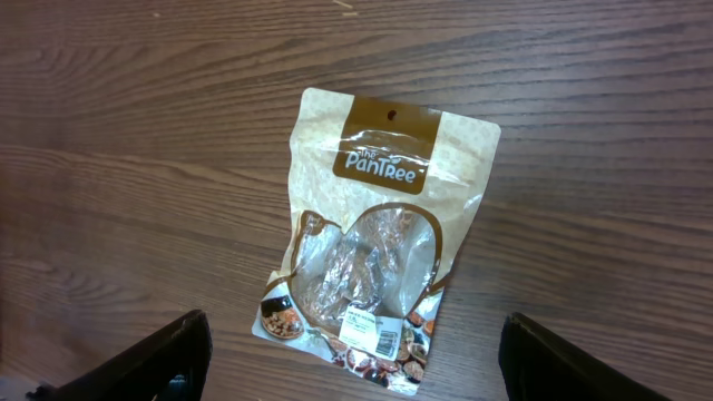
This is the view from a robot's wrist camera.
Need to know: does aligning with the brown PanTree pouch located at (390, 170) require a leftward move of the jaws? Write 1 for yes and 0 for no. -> 0
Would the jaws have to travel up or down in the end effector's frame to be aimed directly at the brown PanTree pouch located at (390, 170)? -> You'd move down.
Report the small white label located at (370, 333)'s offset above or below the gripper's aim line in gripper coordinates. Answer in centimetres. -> Move 15.0 cm down.
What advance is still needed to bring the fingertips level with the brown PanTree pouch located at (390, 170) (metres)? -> Around 0.185 m to go.
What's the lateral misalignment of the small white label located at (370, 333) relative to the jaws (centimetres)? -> 1.3 cm to the right.
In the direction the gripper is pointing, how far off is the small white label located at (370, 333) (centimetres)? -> That'd be 15.0 cm.
